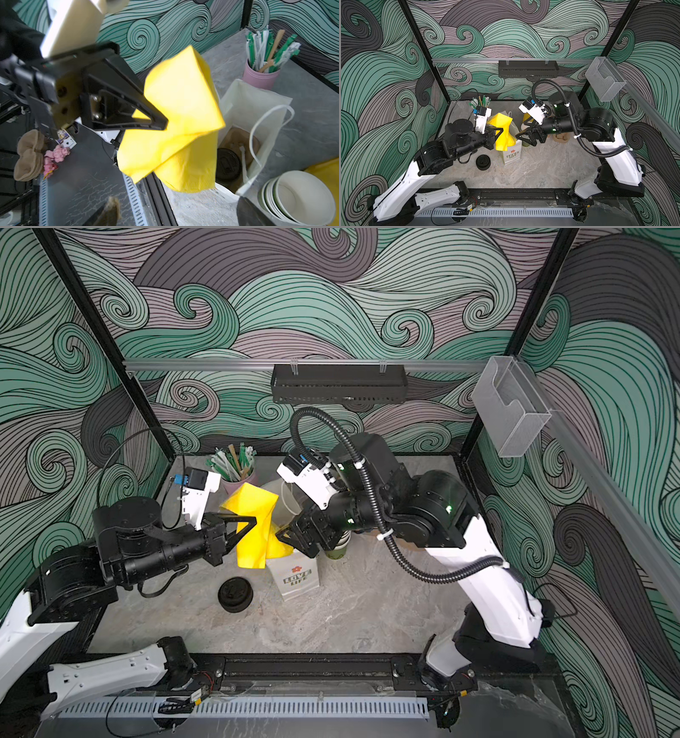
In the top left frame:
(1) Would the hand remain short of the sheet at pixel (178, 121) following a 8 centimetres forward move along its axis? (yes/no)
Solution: no
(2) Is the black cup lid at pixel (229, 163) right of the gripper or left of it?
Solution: right
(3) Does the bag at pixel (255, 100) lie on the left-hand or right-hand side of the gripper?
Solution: right
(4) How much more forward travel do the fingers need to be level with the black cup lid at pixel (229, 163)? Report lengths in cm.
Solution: 24.2
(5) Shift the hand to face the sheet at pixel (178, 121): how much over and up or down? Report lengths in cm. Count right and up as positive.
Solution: 0.3, 3.1
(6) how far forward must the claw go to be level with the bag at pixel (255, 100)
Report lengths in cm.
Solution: 27.4
